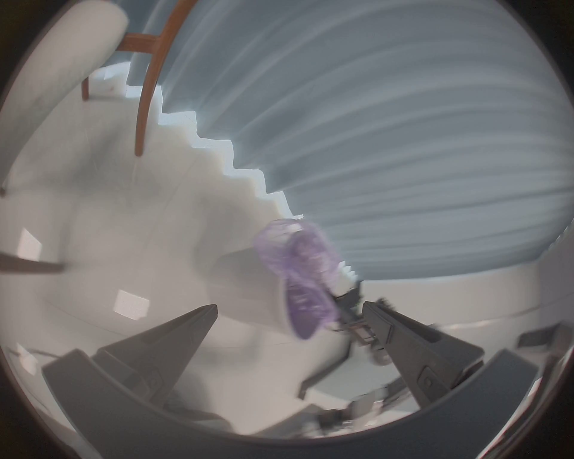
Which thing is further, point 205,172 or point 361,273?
point 361,273

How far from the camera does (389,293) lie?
166.7 centimetres

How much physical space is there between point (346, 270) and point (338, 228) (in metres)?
0.838

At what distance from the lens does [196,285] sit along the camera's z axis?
0.481 metres

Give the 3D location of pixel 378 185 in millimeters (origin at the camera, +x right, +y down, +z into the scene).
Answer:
(392, -189, 597)

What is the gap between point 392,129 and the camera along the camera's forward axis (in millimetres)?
403

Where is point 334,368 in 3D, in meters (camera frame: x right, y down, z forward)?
(0.476, 1.421, 1.218)

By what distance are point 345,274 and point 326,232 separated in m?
0.864

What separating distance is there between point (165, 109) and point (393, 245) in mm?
1433

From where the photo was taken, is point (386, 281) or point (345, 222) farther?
point (386, 281)

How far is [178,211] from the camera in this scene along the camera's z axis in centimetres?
46.0

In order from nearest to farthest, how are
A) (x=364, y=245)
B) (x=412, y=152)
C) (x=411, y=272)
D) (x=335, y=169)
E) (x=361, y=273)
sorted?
(x=412, y=152) < (x=335, y=169) < (x=364, y=245) < (x=411, y=272) < (x=361, y=273)

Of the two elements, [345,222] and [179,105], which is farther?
[345,222]

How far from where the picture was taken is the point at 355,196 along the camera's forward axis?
0.674m

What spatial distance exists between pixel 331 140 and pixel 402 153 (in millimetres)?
259

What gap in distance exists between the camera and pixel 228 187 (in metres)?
0.631

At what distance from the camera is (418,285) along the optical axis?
1463 millimetres

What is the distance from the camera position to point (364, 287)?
1886mm

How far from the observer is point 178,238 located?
455 millimetres

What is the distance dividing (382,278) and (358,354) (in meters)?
1.026

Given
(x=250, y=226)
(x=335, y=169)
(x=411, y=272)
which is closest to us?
(x=335, y=169)

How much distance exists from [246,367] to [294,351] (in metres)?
0.387

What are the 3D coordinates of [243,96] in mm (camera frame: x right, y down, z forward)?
(-128, -386, 354)
